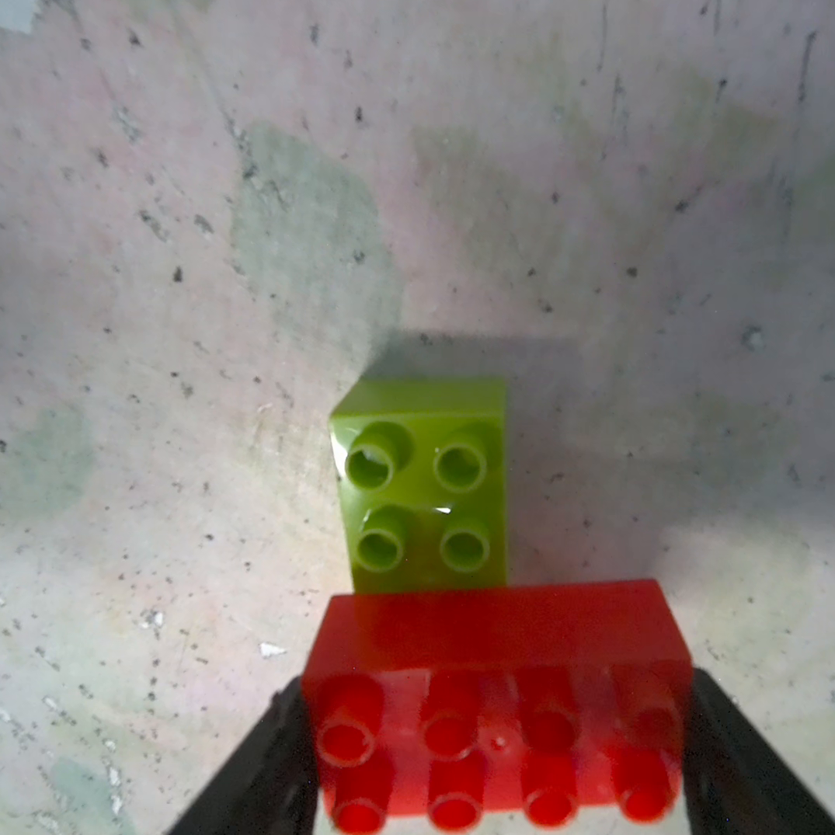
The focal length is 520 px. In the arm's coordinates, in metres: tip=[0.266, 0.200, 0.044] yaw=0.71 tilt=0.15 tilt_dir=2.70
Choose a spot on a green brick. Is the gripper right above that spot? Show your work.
Green brick: at (419, 431)
Where the gripper would land: (489, 693)
Error right in the picture ≈ -0.012 m
Error up in the picture ≈ 0.046 m
Picture right, in the arm's axes = (cos(yaw), sin(yaw)) = (cos(0.71), sin(0.71)) = (0.758, 0.652)
Picture up, in the arm's axes = (-sin(yaw), cos(yaw)) = (-0.652, 0.758)
Move = error right × picture right + error up × picture up = -0.012 × (0.758, 0.652) + 0.046 × (-0.652, 0.758) = (-0.039, 0.027) m
Goal = tip + move = (0.266, 0.200) + (-0.039, 0.027) = (0.227, 0.227) m
Distance to move = √((-0.039)² + 0.027²) = 0.047 m
Lined up (within 0.02 m)? 0.047 ≥ 0.02, so no
